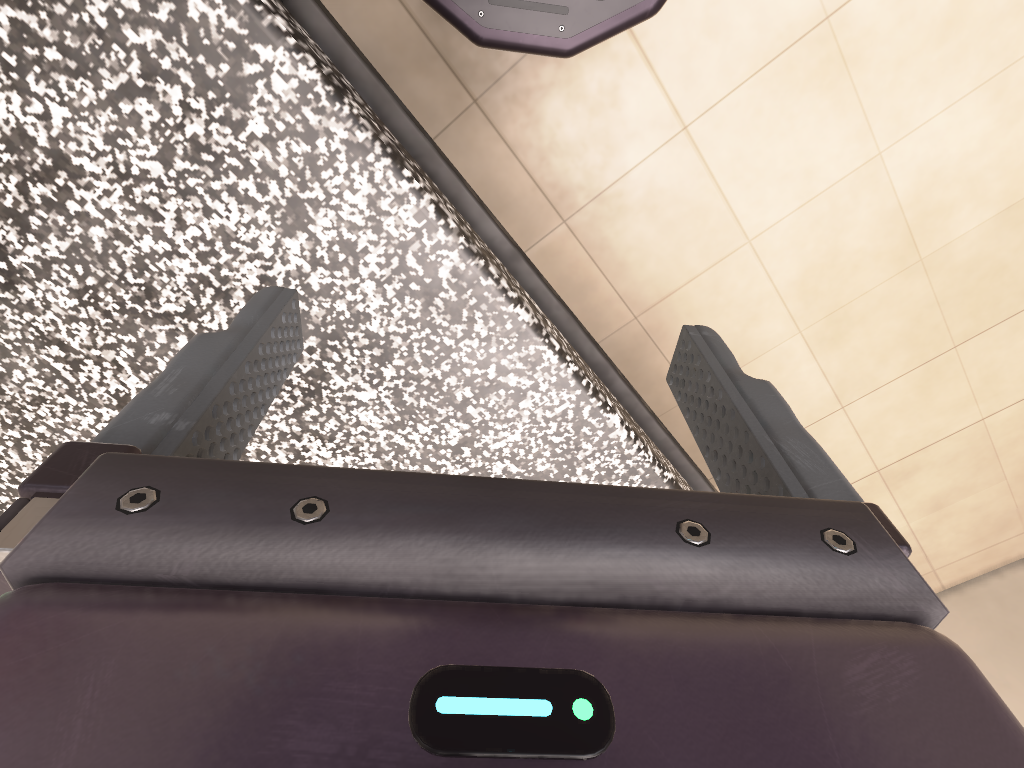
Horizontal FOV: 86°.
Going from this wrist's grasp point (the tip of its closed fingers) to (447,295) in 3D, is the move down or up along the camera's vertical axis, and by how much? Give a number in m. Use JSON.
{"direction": "up", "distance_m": 0.054}

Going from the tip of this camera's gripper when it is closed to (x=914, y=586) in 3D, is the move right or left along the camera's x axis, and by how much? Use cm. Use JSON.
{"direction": "right", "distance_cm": 5.7}

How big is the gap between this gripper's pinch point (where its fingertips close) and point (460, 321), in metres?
0.277

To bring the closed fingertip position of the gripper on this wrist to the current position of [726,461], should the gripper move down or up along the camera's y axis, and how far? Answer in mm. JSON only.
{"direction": "down", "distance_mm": 32}

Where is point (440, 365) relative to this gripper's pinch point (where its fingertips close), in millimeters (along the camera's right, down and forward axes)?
(-54, -1, 293)

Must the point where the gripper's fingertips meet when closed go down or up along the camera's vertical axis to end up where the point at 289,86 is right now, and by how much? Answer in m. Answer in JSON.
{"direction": "up", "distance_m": 0.173}

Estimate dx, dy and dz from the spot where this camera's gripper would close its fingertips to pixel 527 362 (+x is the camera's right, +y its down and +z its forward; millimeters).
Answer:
(19, -4, 295)

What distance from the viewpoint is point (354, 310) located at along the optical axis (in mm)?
427

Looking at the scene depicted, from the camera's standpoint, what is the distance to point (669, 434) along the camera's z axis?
0.576 metres

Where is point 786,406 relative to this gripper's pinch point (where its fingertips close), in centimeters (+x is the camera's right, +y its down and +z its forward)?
(7.0, 1.9, -3.5)

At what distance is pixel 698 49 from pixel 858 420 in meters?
1.079

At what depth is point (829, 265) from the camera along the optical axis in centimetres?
127.4

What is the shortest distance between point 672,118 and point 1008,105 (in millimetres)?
681

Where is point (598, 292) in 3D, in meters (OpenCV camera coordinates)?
(0.204, -0.216, 1.290)

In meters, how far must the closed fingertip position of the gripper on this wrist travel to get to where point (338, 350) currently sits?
0.313

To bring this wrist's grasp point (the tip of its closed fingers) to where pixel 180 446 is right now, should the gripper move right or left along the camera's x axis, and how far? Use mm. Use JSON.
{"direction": "left", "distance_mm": 52}

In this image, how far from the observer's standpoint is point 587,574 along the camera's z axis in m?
0.066

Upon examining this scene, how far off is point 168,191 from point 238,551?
40.2cm

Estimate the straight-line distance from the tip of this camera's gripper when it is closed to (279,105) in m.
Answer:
0.285

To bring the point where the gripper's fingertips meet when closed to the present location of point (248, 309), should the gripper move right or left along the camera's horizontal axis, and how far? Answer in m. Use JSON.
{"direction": "left", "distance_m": 0.061}
